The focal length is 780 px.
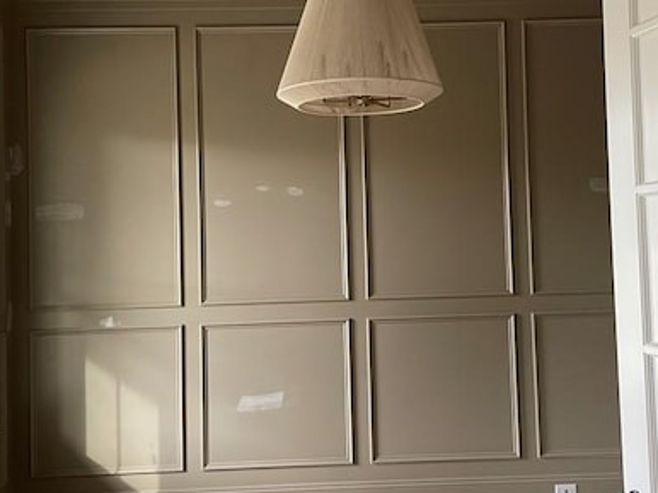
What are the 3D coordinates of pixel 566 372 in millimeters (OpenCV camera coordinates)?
(1277, 674, 4155)

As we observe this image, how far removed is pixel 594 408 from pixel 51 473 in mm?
2863

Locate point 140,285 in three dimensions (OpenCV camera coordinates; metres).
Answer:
(-0.99, 0.20, 4.13)

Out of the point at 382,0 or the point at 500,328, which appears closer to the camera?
the point at 382,0

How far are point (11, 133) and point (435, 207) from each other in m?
2.26

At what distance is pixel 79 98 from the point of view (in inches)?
161

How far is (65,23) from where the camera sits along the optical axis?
4083mm

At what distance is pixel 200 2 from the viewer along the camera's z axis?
409 centimetres

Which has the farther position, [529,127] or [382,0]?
[529,127]

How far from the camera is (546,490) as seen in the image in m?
4.13

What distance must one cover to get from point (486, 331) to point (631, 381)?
2614 millimetres

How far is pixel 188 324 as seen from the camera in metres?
4.13

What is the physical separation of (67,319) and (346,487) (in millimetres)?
1702

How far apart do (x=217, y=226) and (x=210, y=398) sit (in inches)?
35.5

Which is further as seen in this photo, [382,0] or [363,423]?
[363,423]

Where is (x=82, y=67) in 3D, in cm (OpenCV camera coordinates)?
(-129, -94, 409)

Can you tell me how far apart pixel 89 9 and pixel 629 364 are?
11.4 feet

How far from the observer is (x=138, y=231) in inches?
162

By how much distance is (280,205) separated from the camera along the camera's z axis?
4125 millimetres

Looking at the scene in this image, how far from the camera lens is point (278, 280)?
414 cm

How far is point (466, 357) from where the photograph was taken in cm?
416
